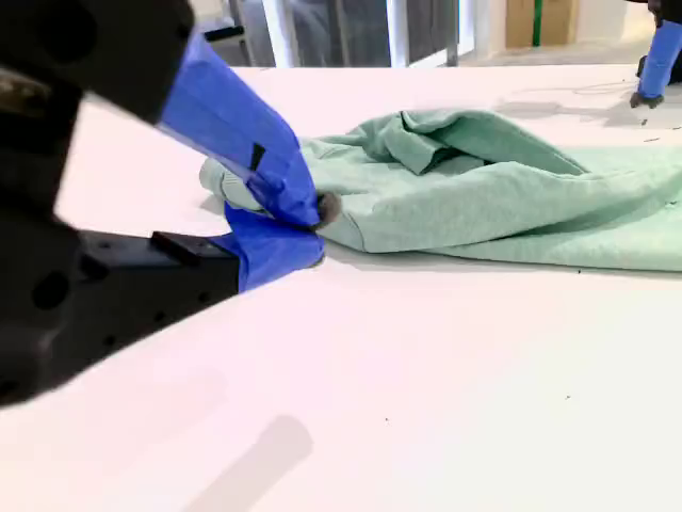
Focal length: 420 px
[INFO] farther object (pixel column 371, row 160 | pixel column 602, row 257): pixel column 371, row 160
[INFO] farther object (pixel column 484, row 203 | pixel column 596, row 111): pixel column 596, row 111
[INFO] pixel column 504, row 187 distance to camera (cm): 11
